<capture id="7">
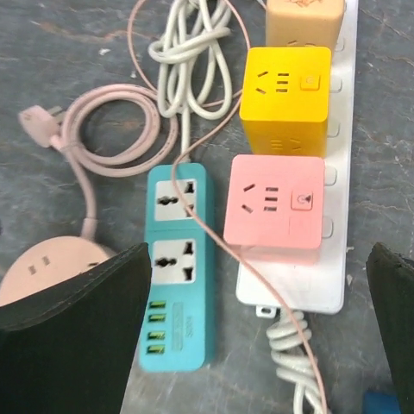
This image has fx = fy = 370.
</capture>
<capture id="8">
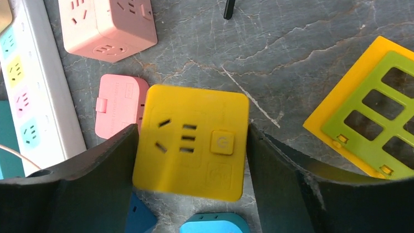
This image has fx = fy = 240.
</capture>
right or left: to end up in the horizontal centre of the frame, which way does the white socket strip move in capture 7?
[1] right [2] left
2
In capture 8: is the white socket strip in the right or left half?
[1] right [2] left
2
